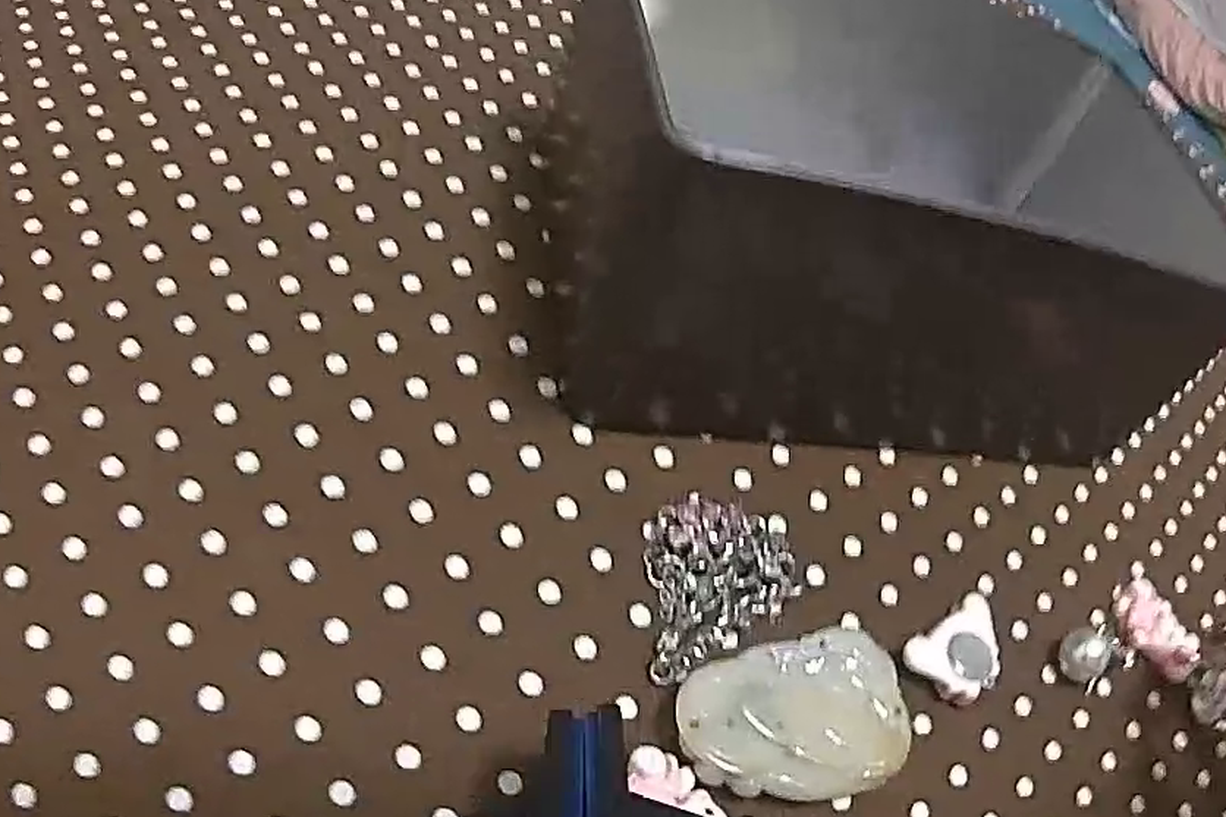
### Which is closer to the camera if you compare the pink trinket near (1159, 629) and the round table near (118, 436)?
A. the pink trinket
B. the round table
B

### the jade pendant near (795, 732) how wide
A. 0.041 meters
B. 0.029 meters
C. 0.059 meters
B

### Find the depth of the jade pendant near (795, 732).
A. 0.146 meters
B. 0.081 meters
A

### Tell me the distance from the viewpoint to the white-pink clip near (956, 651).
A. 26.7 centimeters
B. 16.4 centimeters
B

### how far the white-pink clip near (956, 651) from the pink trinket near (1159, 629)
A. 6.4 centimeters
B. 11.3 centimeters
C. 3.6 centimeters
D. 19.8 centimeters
A

